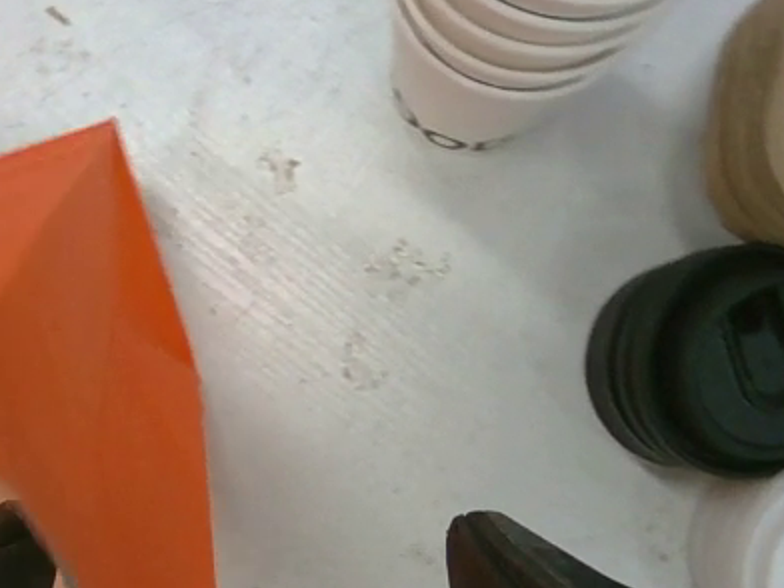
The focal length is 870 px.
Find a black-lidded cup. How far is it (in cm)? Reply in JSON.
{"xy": [727, 351], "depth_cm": 31.2}
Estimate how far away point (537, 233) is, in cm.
38.1
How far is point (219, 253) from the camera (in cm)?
38.7
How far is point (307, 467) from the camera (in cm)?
38.7
